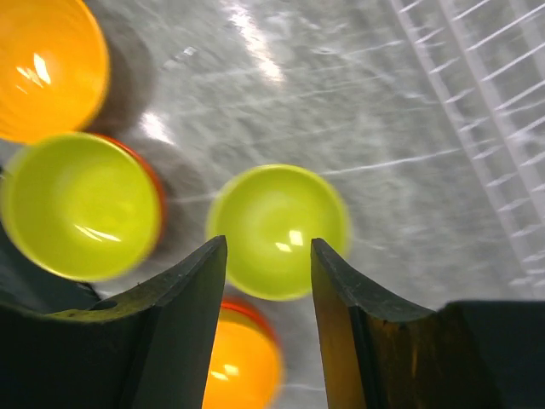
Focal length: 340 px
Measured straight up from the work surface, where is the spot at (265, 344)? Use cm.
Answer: Its height is 7.5 centimeters.
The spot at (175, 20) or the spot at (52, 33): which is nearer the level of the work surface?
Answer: It's the spot at (175, 20).
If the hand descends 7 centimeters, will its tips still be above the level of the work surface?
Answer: Yes.
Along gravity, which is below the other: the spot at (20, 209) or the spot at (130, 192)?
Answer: It's the spot at (130, 192).
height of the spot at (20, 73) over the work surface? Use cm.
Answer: It's 1.9 centimeters up.
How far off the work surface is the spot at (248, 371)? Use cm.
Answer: Its height is 5.7 centimeters.
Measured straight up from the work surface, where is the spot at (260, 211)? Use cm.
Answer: Its height is 1.8 centimeters.
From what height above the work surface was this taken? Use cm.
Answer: It's 31.7 centimeters up.
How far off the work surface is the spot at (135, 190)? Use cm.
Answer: It's 2.5 centimeters up.
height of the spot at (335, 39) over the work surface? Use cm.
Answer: Its height is 0.0 centimeters.
